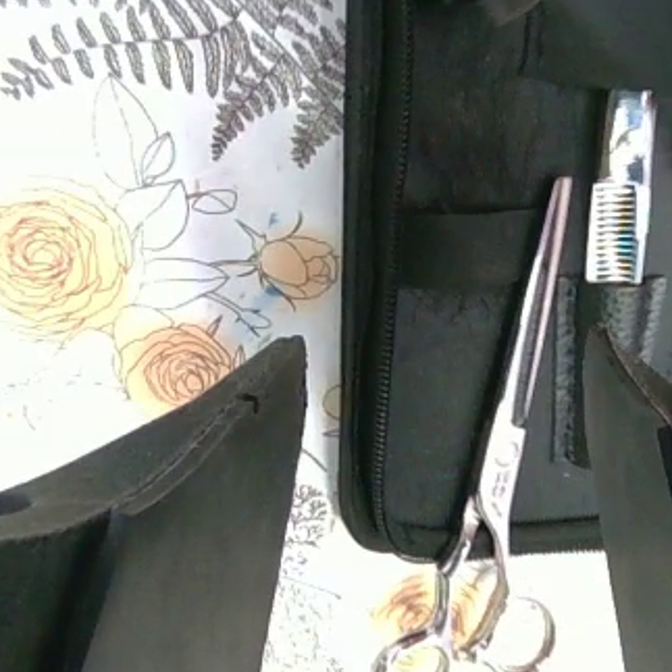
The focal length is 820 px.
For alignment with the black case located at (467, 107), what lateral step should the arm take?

0.4 centimetres right.

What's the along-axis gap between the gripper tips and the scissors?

1.4 centimetres.

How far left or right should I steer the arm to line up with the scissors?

1.4 centimetres right.

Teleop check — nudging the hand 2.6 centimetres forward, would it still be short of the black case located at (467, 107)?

Yep.

